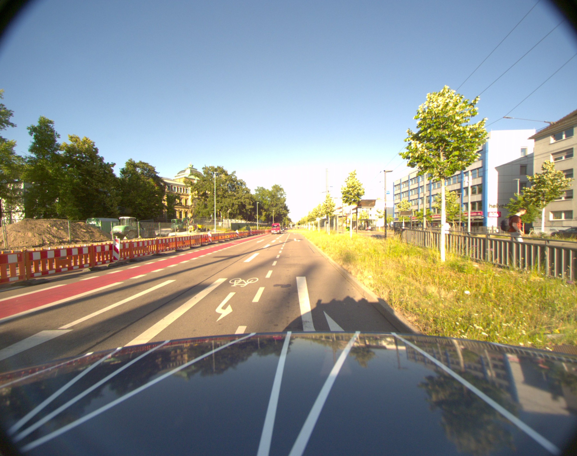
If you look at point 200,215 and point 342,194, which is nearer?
point 342,194

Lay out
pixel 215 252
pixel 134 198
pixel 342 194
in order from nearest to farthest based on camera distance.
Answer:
1. pixel 215 252
2. pixel 342 194
3. pixel 134 198

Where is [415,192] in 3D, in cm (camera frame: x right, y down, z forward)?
(3889, -1177, 6287)

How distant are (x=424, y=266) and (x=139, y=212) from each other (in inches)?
1982

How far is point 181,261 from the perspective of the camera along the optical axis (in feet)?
35.7

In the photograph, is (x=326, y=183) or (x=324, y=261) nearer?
(x=324, y=261)

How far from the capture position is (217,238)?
2348 centimetres

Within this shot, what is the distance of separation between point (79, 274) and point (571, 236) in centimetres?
2967

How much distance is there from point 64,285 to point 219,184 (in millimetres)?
63649

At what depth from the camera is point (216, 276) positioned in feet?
23.4

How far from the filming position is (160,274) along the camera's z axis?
306 inches

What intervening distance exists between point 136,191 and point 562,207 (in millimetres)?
70644

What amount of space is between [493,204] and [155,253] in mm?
54424

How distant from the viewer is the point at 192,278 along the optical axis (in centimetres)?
693

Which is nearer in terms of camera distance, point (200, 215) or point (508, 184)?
point (508, 184)

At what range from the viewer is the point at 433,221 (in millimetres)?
54363

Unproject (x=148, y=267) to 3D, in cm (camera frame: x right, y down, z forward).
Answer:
(-662, 175, 947)

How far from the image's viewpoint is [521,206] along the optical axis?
29.1 m

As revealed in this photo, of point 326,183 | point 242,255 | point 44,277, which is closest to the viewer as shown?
point 44,277

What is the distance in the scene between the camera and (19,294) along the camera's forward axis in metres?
5.98

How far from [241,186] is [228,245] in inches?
2116

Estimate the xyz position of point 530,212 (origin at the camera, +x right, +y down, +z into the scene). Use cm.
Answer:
(3294, -239, 2768)

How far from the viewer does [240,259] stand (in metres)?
10.8
